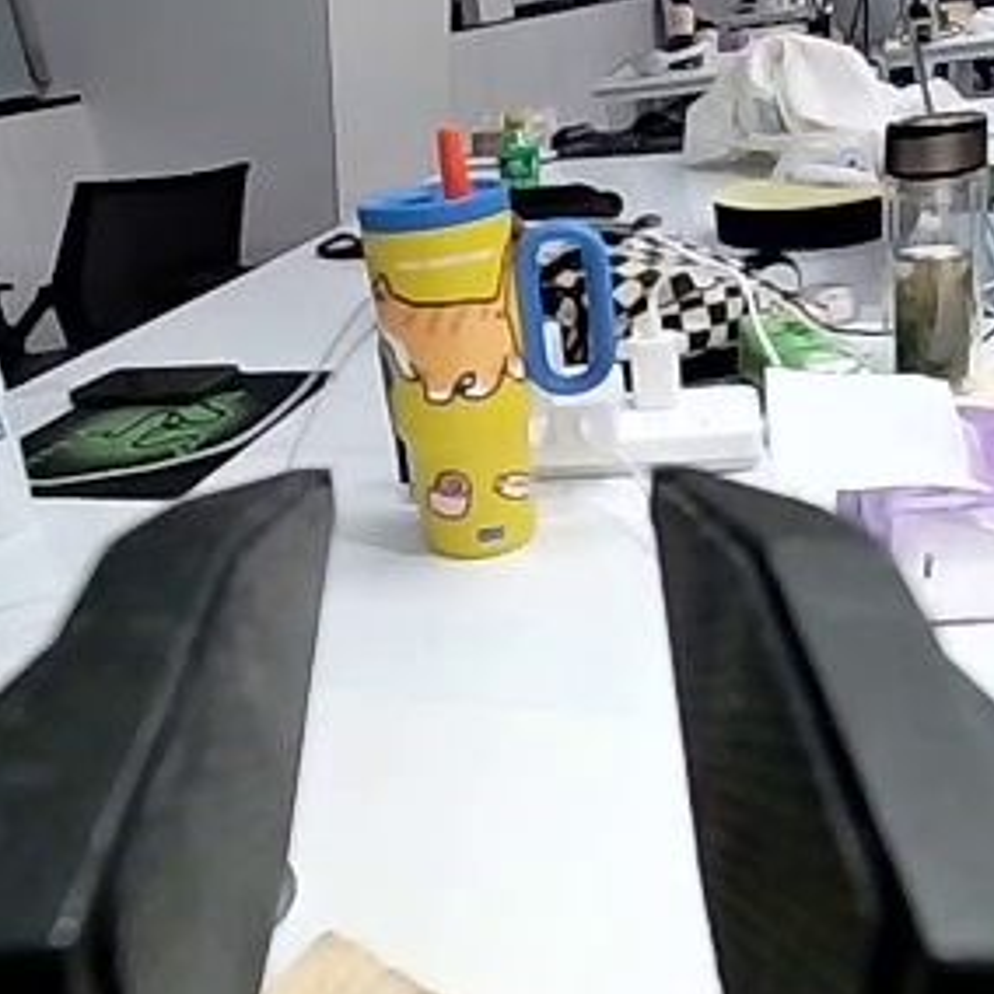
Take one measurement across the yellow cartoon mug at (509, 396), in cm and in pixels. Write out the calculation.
Real size ≈ 20.5 cm
Edge pixels: (473, 183), (533, 531)
Size in pixels = √((533 - 473)² + (531 - 183)²) = 353 px
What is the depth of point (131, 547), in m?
0.08
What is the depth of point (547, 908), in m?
0.37
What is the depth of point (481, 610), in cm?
56.6
